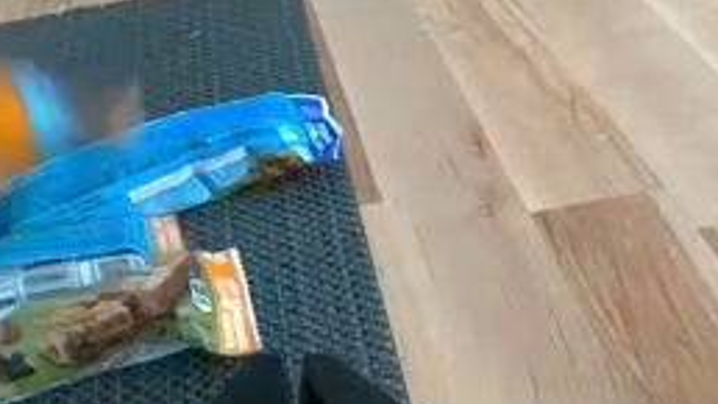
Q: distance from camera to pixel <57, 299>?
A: 254 mm
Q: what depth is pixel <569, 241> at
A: 291 mm
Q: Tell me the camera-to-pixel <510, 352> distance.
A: 255 mm
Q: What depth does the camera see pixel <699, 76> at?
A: 362 mm
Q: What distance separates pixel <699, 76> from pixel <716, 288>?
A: 116 mm
